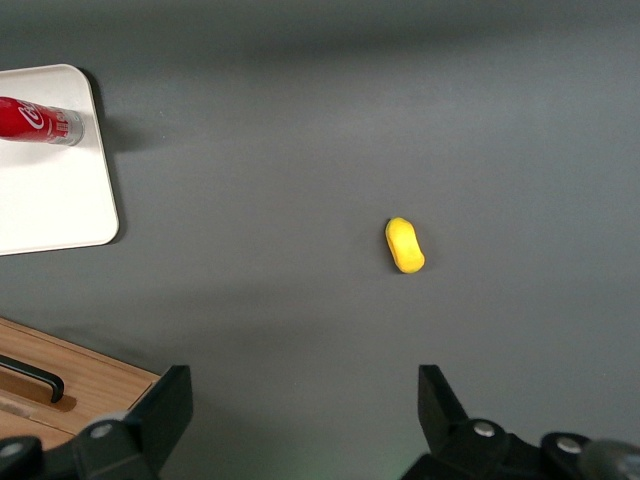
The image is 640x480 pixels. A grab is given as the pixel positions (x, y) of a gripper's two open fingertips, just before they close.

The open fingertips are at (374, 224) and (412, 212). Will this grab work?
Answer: No

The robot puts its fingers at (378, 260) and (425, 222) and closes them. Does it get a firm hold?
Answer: Yes

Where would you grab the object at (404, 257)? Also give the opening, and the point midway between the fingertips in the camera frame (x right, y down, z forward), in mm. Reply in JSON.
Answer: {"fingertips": [[383, 251], [420, 238]], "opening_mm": 59, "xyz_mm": [116, 7, 577]}

